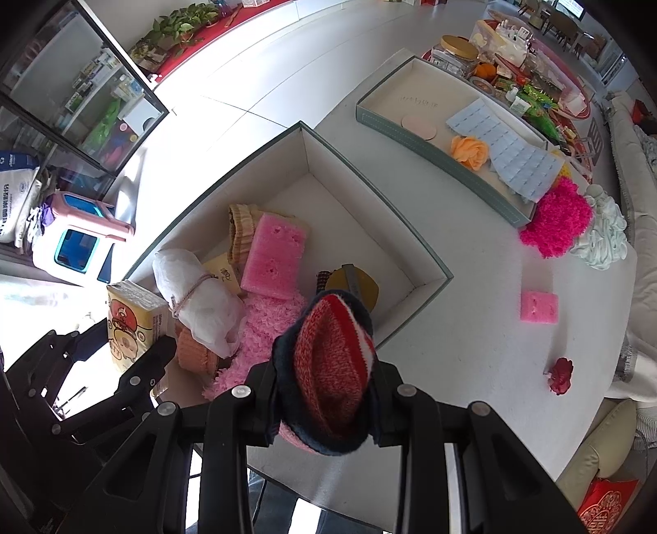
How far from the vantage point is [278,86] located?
0.981 m

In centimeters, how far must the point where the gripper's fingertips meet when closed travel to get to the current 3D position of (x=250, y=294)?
13.2

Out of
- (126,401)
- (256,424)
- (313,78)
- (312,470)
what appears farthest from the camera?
(313,78)

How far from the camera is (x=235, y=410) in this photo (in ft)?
0.222

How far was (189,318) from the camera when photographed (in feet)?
0.670

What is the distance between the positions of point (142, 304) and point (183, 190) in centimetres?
103.0

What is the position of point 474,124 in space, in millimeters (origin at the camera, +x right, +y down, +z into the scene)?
(241, -247, 289)

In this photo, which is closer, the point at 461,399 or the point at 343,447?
the point at 343,447

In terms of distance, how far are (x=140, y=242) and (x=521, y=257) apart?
50.74 inches

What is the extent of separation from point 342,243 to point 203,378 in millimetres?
237

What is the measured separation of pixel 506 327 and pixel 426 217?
18.3cm

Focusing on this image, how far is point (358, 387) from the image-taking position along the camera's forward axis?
0.084 meters

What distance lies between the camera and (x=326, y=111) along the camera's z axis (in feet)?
3.054

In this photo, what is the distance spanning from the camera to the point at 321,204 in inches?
11.75

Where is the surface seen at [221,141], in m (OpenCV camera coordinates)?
(-0.452, -0.624, 0.953)

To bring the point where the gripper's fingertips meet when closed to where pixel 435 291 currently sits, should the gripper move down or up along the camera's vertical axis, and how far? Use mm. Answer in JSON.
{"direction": "up", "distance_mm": 28}

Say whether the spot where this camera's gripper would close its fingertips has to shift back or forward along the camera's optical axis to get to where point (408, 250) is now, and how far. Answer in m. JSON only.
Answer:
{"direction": "forward", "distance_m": 0.098}

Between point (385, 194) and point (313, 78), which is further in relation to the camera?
point (313, 78)

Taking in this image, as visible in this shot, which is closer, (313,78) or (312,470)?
(312,470)

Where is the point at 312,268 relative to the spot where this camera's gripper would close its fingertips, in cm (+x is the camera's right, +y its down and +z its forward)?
(-1.3, -5.0, 15.9)

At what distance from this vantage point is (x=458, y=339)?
0.269 m

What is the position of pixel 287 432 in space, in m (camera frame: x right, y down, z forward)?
(-0.014, 0.059, 0.085)

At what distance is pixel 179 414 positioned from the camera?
0.213 ft

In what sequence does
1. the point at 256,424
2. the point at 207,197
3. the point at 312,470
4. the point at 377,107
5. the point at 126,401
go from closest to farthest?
the point at 256,424 < the point at 126,401 < the point at 207,197 < the point at 312,470 < the point at 377,107

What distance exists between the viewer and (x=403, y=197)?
0.968 feet

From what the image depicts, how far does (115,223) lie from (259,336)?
110.8 cm

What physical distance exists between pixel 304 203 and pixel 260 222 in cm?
9.6
